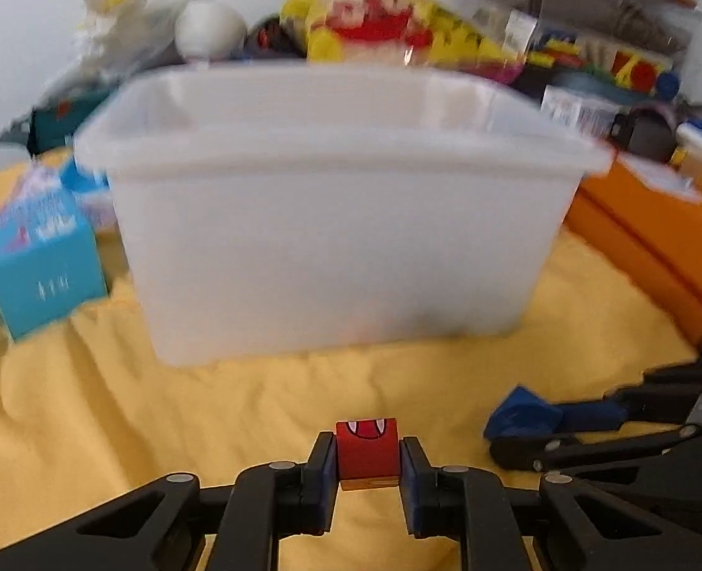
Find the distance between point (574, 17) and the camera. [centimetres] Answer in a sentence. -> The camera is 50 cm from point (574, 17).
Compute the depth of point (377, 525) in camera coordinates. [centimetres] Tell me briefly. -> Depth: 19 cm.
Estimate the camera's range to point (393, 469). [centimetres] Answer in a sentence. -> It's about 13 cm away.
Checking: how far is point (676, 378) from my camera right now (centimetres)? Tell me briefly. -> Looks like 19 cm.
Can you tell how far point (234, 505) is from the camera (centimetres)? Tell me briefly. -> Approximately 8 cm.
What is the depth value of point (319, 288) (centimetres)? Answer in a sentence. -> Its depth is about 24 cm.
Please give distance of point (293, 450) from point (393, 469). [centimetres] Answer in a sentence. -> They're about 10 cm apart.
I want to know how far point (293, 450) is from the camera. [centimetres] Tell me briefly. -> 22 cm from the camera.
